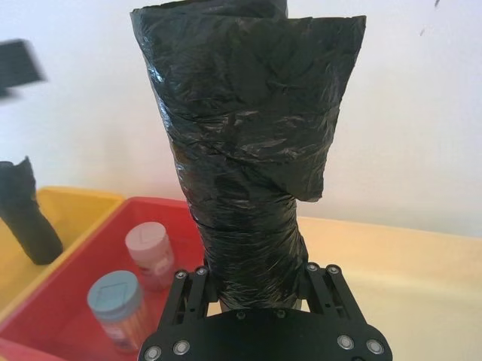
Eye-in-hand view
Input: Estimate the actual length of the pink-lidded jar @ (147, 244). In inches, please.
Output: 3.5 in.
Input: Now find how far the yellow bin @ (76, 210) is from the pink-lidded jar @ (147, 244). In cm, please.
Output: 22.7 cm.
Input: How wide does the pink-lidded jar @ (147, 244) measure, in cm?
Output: 4.4 cm.
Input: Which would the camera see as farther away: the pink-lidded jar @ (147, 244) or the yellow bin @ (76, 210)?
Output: The yellow bin.
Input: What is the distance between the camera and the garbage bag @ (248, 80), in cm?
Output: 8.1 cm.
